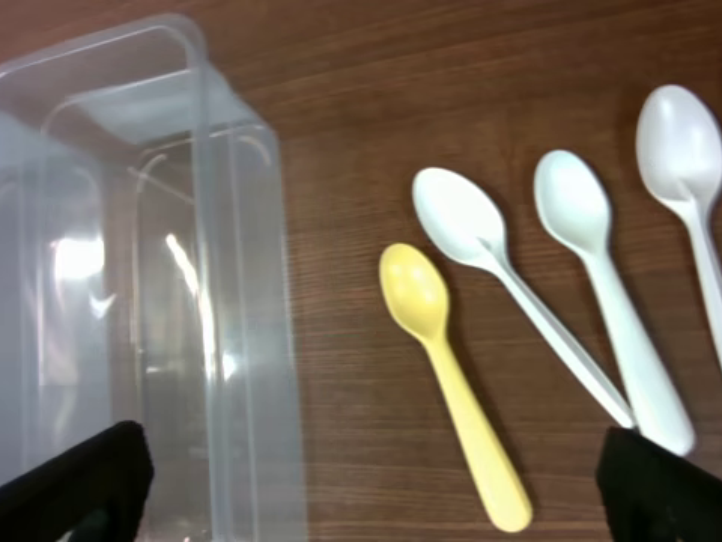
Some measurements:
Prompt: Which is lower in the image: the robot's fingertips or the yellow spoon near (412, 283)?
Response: In the image, the robot's fingertips appear lower than the yellow spoon near (412, 283).

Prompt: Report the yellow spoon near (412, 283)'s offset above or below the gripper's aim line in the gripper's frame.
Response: It's 1.9 inches down.

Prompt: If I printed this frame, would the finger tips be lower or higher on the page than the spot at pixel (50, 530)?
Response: The finger tips are higher in the frame.

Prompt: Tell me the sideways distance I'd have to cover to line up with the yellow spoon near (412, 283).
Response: 0.8 inches right, roughly.

